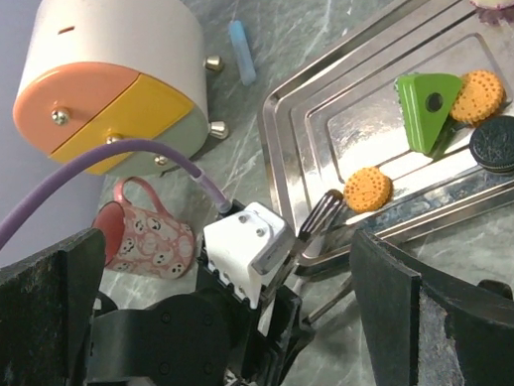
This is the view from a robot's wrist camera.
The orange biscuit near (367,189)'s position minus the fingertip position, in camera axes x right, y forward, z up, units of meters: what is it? (0.129, 0.277, 0.019)
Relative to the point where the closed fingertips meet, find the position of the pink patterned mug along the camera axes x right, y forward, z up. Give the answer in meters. (-0.113, 0.395, -0.043)
